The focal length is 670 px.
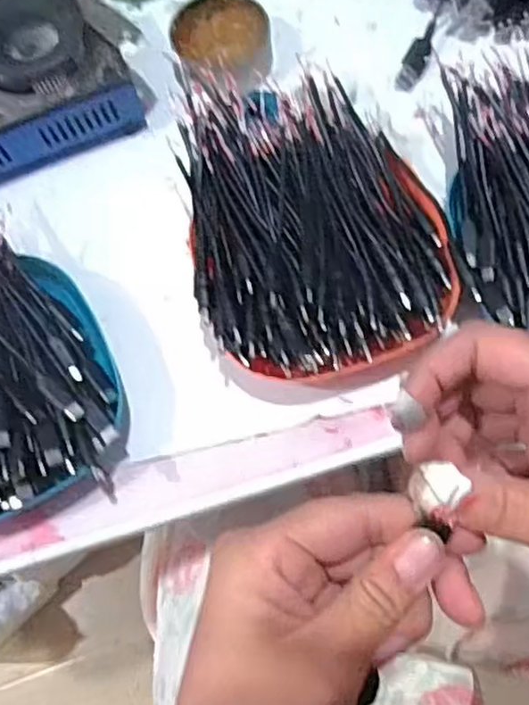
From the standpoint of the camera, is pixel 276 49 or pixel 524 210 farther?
pixel 276 49

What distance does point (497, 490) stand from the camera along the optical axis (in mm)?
211

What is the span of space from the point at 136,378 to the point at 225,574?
0.19 metres

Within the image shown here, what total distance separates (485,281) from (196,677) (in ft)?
0.78

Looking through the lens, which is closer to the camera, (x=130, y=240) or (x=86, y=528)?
(x=86, y=528)

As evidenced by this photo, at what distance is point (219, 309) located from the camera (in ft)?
1.14

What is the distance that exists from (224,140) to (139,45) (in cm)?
9.2

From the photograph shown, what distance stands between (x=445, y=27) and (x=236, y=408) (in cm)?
29.4

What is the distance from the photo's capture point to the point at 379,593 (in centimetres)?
21.5

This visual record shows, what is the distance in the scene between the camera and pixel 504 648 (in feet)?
1.36

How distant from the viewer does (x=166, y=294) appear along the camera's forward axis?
1.329 ft

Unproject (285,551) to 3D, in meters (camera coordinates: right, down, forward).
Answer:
(0.007, 0.064, 0.213)

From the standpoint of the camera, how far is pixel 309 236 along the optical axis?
13.70 inches

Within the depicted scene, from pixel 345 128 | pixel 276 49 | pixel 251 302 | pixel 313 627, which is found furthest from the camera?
pixel 276 49

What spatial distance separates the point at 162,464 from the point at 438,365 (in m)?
0.19

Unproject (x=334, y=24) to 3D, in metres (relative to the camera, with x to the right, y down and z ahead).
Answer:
(0.048, -0.224, 0.462)

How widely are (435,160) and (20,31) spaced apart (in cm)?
26.1

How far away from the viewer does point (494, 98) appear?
0.36 meters

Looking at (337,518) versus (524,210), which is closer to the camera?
(337,518)

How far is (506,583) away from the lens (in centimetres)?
42.2

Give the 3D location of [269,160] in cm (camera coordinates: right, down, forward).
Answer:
(0.4, -10.5, 37.2)

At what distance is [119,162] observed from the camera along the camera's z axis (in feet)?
1.46

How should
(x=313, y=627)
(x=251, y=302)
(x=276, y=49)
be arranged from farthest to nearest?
(x=276, y=49), (x=251, y=302), (x=313, y=627)
